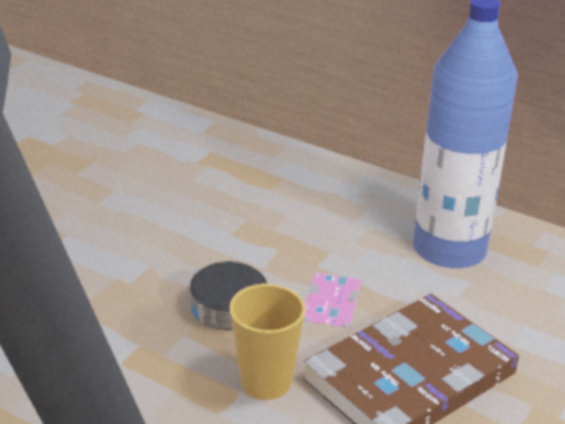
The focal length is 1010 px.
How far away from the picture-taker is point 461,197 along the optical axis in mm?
1132

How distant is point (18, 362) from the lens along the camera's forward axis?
0.534m

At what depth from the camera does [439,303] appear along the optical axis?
1095 millimetres

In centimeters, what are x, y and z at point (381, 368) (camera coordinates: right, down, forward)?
(9.8, 15.5, 100.8)

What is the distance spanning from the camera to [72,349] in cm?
53.5

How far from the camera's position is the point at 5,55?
48.5 centimetres

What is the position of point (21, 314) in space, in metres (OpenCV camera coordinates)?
(-0.133, 0.052, 0.511)

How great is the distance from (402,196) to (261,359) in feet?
1.389

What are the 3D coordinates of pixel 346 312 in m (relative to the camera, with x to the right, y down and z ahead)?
(0.070, 0.111, 1.115)

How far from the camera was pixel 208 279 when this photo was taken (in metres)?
1.102

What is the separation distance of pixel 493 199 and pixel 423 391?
274 millimetres

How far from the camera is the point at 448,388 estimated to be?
98.8cm

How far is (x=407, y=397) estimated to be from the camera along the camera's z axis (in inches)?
38.42

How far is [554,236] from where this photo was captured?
1248 millimetres
